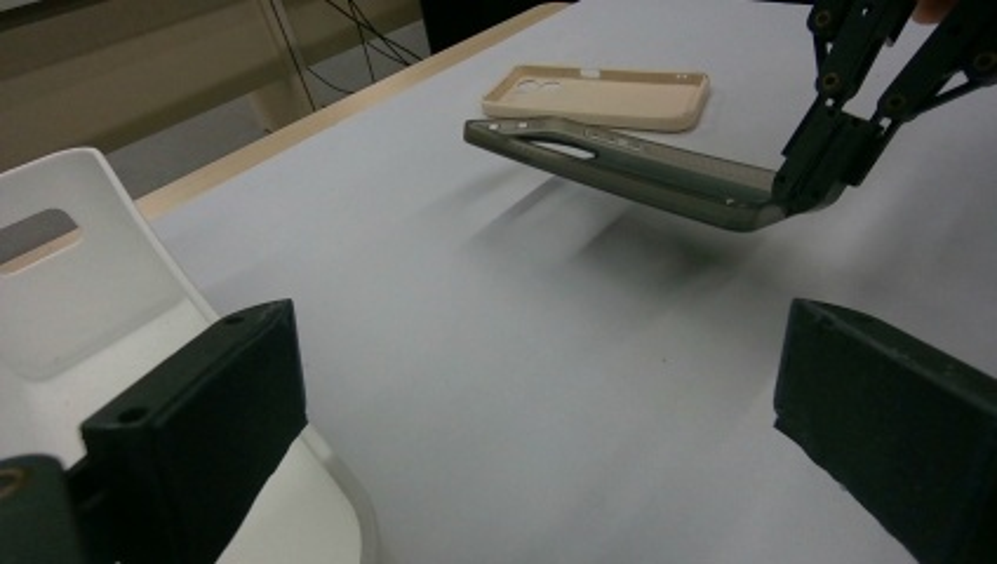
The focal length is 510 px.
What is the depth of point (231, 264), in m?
0.320
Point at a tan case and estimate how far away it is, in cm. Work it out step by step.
Pixel: (600, 97)
Edge pixels: (490, 90), (704, 104)
Apparent size = √((704 - 490)² + (104 - 90)²) = 214 px
Physical size ≈ 17.1 cm
Depth = focal length · physical size / apparent size = 510 · 17.1 / 214 = 40.8 cm
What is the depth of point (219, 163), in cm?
48.1
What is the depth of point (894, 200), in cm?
28.1
